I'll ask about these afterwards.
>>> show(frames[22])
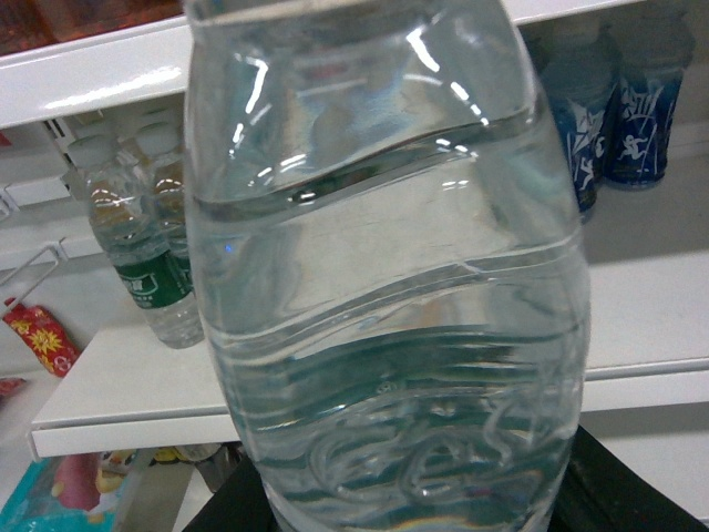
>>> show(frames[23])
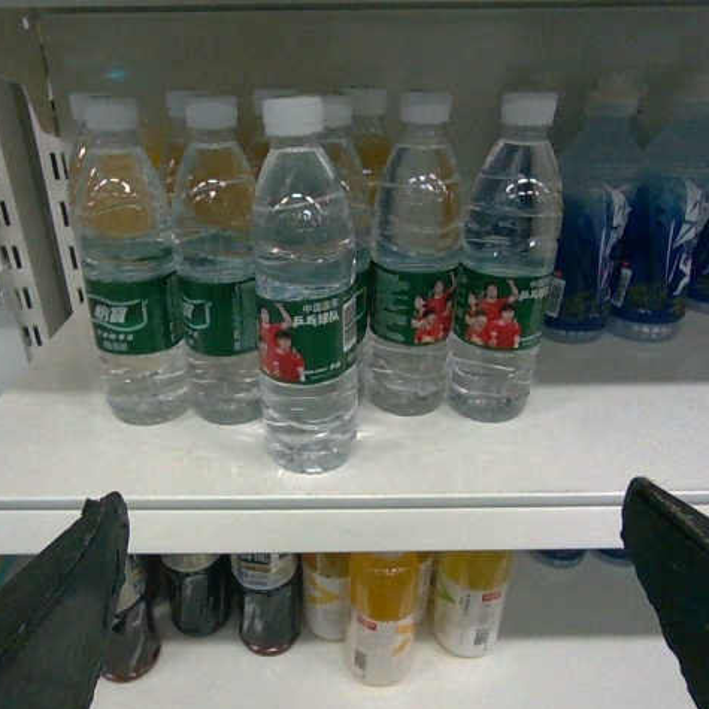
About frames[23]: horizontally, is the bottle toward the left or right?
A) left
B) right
B
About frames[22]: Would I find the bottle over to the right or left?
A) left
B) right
A
